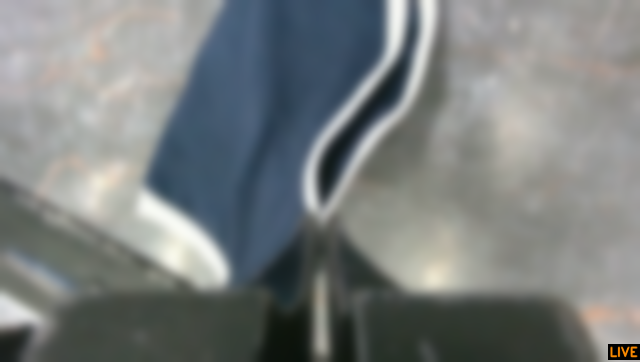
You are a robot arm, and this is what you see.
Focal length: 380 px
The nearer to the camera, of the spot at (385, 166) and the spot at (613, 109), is the spot at (613, 109).
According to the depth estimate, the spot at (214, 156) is 9.0 inches from the camera.
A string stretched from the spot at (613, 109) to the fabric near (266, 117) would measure 6.3 inches.
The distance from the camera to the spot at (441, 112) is 7.0 inches.
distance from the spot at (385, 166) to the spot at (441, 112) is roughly 1.5 inches
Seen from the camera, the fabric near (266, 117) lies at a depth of 8.0 inches.
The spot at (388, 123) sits 7.0 inches from the camera.
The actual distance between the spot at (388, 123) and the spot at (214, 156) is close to 4.3 inches.
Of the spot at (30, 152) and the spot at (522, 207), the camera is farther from the spot at (30, 152).
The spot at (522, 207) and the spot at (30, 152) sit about 13.7 inches from each other.
